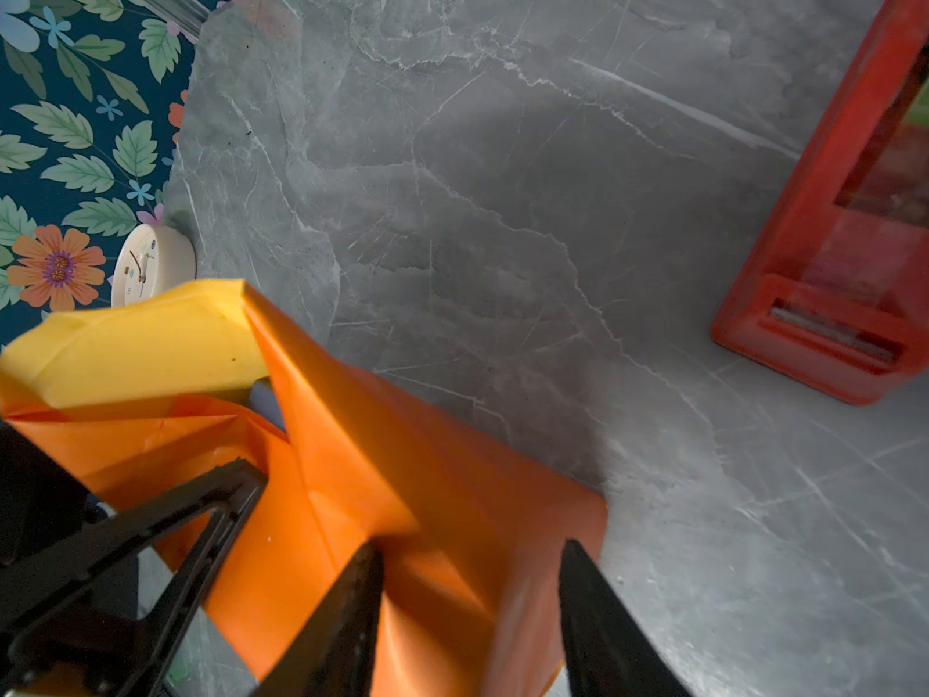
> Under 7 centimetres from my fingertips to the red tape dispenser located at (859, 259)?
no
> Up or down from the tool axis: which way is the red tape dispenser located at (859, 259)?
up
